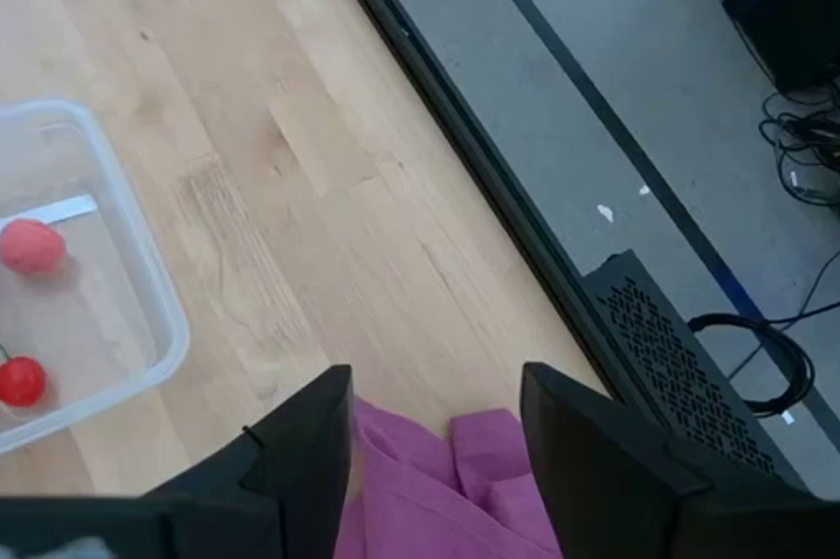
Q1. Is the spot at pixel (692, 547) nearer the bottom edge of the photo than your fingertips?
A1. Yes

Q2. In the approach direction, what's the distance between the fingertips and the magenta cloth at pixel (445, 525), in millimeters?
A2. 118 mm

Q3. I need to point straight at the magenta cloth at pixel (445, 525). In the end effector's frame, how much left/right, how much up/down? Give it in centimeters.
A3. Right: 2.0 cm, then down: 14.9 cm

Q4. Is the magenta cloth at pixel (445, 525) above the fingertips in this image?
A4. No

